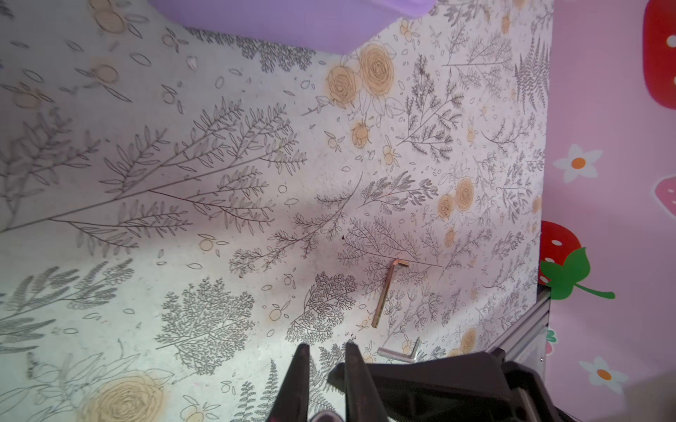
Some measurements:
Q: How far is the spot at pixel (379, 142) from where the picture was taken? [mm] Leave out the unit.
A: 218
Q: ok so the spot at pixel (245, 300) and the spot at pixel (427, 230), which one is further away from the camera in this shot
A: spot at pixel (427, 230)
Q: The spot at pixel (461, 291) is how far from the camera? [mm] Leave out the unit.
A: 321
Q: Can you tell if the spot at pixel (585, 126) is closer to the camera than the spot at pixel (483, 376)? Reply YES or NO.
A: NO.
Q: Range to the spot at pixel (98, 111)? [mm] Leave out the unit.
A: 121
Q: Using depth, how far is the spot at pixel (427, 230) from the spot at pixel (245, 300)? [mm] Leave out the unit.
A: 202
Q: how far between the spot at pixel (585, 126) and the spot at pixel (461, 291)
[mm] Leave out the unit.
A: 369
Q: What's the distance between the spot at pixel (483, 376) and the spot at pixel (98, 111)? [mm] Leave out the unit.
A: 229
